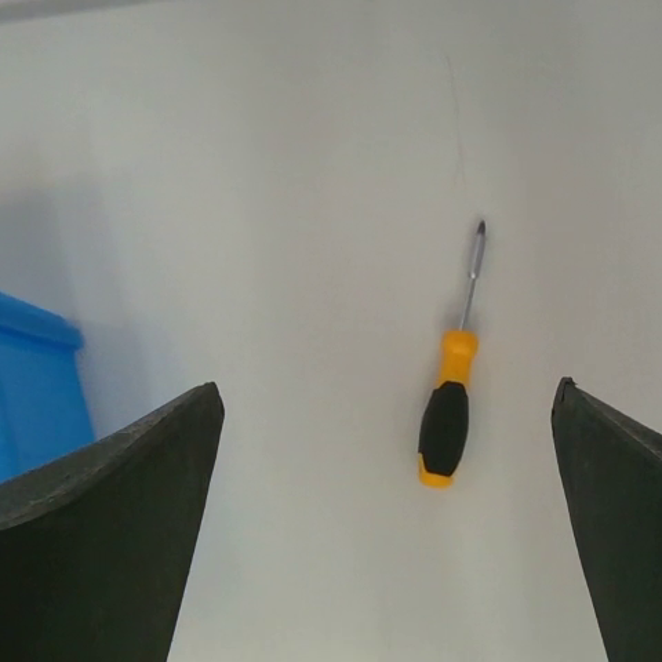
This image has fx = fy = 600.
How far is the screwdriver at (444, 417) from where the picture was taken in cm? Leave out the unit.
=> 39.3
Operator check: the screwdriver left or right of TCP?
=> right
